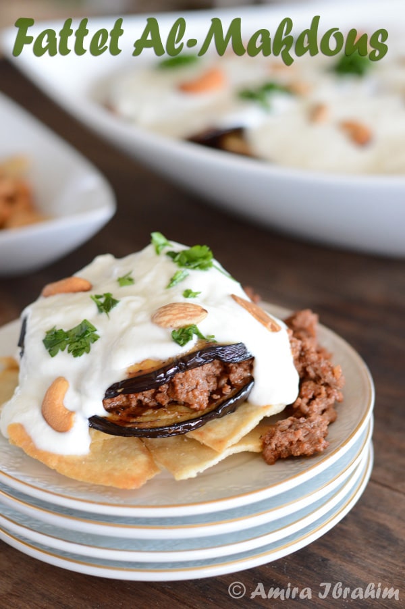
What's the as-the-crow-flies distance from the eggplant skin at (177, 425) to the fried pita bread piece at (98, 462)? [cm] Around 3.6 centimeters.
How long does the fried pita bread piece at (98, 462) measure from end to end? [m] About 0.062 meters.
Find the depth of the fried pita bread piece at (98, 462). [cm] It's 46.7 centimeters away.
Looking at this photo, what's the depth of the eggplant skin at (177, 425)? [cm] 46.7 centimeters or so.
